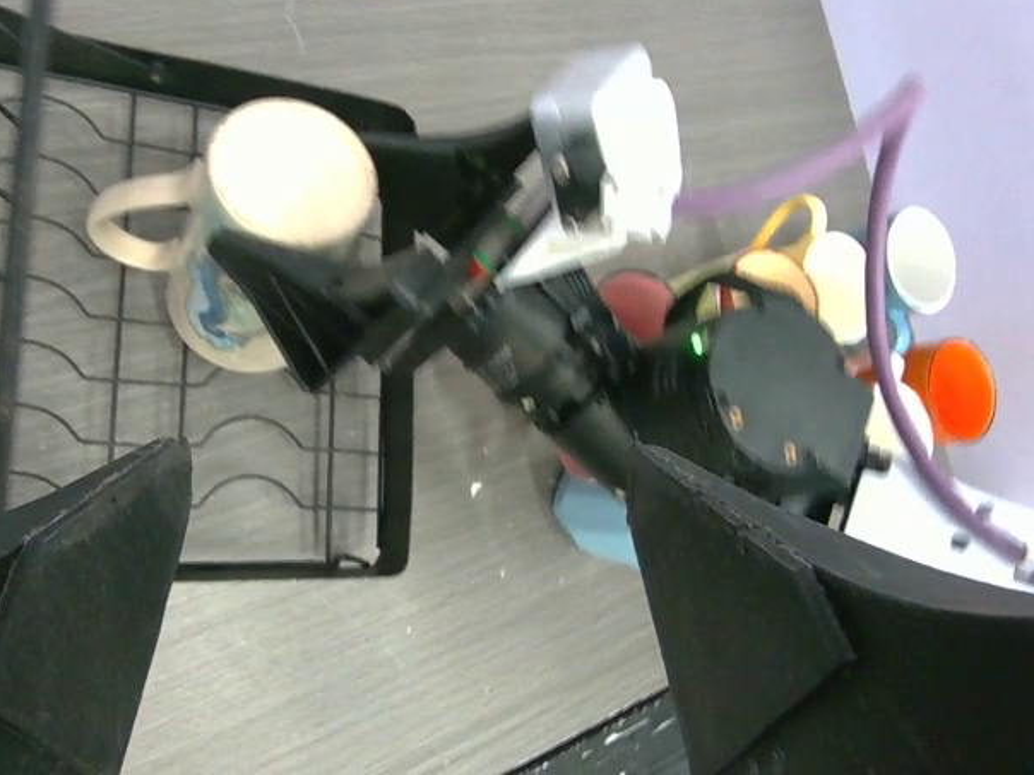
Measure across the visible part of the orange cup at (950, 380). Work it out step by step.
Physical size ≈ 9.0 cm
Edge pixels: (930, 345), (983, 437)
Apparent size = √((983 - 930)² + (437 - 345)²) = 106 px
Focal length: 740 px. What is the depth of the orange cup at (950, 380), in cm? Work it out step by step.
Depth = focal length × physical size / apparent size = 740 × 9.0 / 106 = 62.8 cm
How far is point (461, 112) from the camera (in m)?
0.56
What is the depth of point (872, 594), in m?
0.07
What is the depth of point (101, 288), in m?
0.42
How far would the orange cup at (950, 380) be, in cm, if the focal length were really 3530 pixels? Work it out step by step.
Depth = focal length × physical size / apparent size = 3530 × 9.0 / 106 = 299.7 cm
